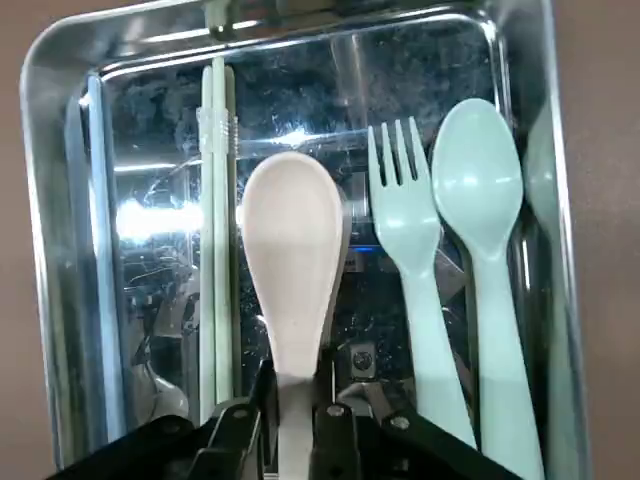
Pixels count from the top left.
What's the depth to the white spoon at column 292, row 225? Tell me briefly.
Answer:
About 14cm.
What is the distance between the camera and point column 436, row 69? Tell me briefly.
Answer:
It's roughly 15cm from the lens.
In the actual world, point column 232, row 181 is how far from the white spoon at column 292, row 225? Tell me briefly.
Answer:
Estimated: 4cm.
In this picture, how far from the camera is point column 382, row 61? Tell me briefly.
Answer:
Point column 382, row 61 sits about 16cm away.
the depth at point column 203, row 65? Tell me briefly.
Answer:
Point column 203, row 65 sits about 17cm away.
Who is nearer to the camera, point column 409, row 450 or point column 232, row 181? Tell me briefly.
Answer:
Point column 409, row 450.
